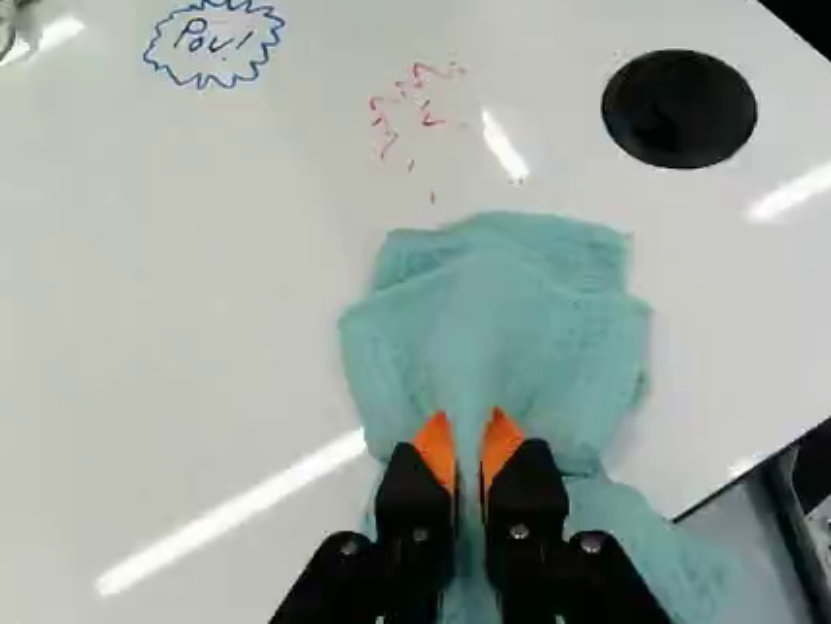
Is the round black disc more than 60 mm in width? yes
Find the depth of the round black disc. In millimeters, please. 279
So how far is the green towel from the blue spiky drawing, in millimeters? 313
